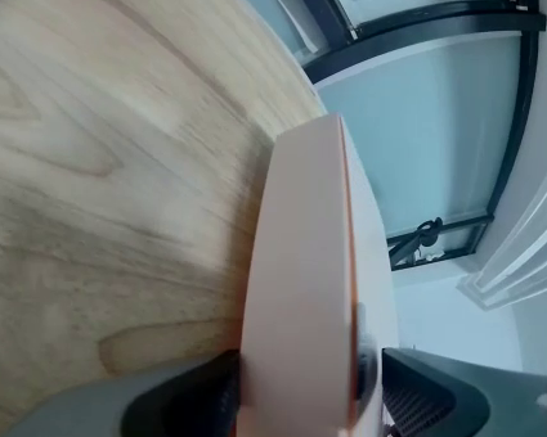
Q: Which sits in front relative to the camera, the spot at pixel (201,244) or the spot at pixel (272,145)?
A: the spot at pixel (201,244)
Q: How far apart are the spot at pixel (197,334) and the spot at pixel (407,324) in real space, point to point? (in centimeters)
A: 372.5 cm
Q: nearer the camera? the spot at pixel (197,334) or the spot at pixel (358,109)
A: the spot at pixel (197,334)
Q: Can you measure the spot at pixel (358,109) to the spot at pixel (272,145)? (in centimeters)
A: 92.0 cm
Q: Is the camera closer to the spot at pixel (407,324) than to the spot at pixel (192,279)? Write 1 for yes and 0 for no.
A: 0
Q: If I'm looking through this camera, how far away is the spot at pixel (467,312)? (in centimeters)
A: 192.6 cm
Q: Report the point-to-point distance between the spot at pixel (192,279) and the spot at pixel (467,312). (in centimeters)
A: 392.0 cm
